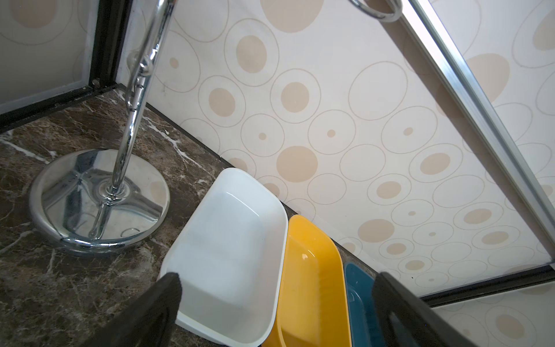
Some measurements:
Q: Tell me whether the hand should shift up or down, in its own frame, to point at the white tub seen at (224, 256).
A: Shift down.
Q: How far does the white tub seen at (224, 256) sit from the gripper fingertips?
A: My estimate: 26.9 cm.
